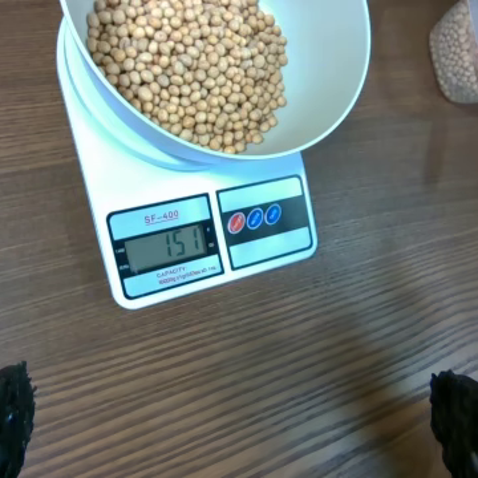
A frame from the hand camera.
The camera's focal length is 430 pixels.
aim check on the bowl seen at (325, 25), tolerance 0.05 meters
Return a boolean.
False
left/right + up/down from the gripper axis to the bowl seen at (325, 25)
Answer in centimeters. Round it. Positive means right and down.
5, -7
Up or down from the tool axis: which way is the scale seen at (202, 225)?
down
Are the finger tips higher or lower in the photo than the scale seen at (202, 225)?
Lower
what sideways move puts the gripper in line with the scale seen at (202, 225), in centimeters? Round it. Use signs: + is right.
-3
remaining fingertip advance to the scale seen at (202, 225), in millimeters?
190
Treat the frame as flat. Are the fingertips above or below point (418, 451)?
Above
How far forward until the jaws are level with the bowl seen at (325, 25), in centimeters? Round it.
23
